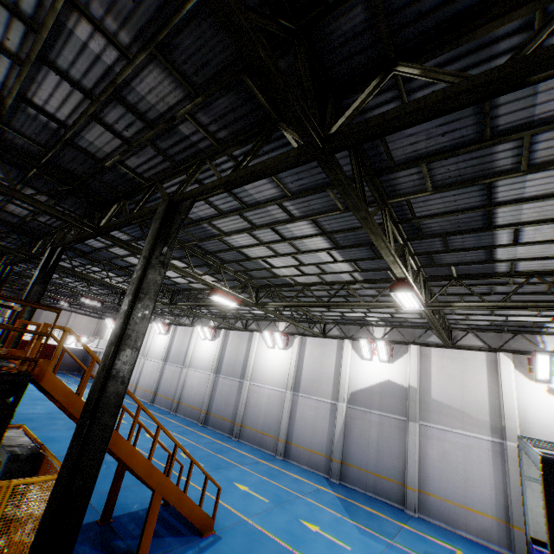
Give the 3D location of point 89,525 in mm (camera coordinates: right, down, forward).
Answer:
(-5439, 7223, 8039)

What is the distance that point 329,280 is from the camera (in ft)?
39.0

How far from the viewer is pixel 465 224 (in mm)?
6609

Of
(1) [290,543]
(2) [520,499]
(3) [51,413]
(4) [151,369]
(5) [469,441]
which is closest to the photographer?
(1) [290,543]

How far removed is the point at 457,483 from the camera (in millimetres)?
12820

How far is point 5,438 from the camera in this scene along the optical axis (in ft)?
24.0

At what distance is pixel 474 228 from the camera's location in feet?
22.0

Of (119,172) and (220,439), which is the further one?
(220,439)

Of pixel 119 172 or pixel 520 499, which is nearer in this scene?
pixel 119 172

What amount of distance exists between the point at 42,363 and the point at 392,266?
8015 millimetres

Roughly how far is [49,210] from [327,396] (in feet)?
55.3

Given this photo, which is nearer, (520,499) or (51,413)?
(520,499)

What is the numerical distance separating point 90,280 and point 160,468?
15128 mm

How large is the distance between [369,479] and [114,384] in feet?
51.4

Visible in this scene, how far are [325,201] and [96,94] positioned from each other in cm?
499

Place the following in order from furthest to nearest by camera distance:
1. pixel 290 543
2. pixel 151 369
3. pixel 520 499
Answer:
pixel 151 369, pixel 520 499, pixel 290 543

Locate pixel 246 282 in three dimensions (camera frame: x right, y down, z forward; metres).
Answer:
(-1.50, 0.27, 13.52)

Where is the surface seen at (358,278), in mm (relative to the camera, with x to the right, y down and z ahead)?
(3248, 52, 11000)

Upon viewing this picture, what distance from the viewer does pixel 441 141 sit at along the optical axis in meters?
4.65

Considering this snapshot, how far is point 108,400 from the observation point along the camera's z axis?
4.55 m

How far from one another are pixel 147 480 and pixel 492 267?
11.4 meters

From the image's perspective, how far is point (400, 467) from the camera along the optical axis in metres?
14.3

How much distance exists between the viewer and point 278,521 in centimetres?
1027
